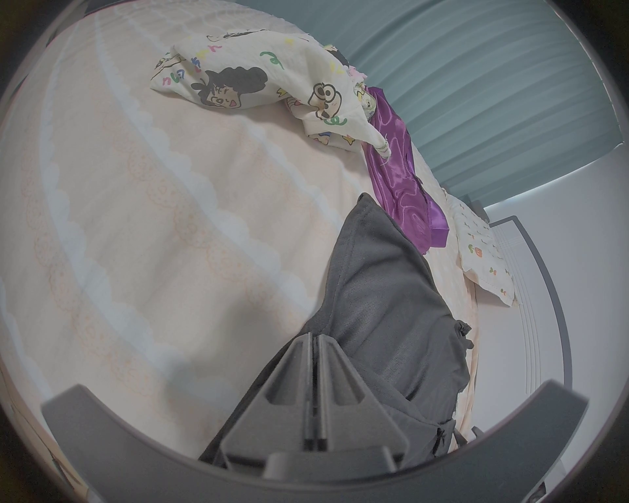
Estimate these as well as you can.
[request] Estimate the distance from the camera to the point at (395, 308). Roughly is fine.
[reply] 16cm.
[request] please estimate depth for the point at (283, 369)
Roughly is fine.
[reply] 6cm.
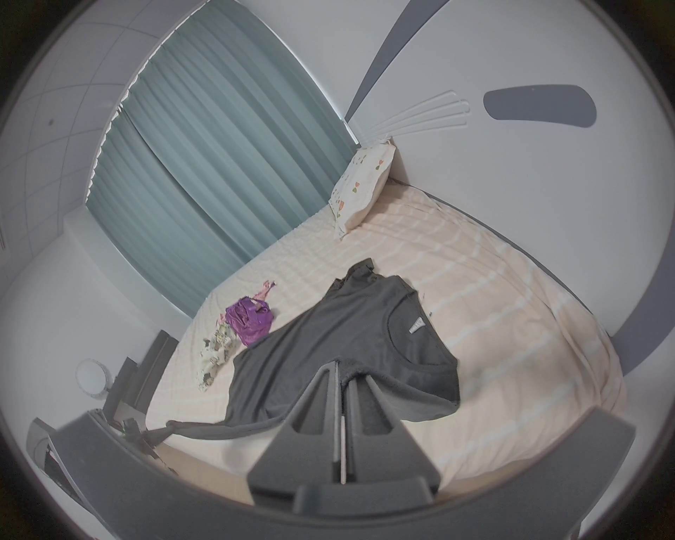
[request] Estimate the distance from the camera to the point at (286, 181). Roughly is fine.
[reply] 152cm.
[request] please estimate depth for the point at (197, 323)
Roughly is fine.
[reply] 124cm.
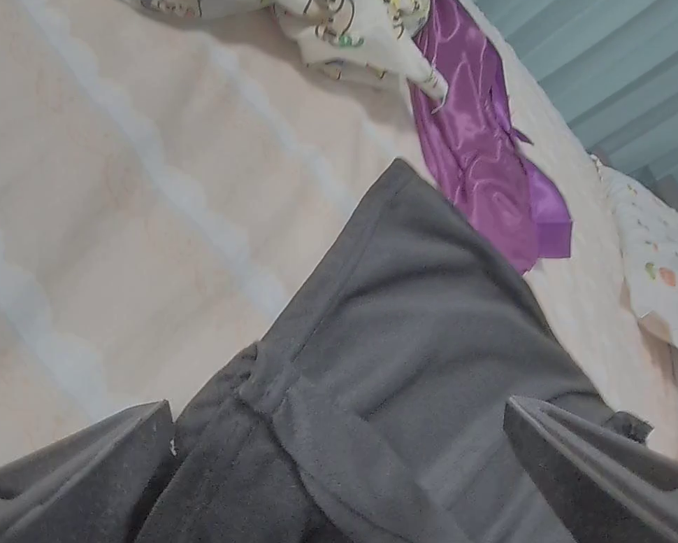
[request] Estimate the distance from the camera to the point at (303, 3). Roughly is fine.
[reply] 18cm.
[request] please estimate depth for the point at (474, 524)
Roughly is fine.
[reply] 17cm.
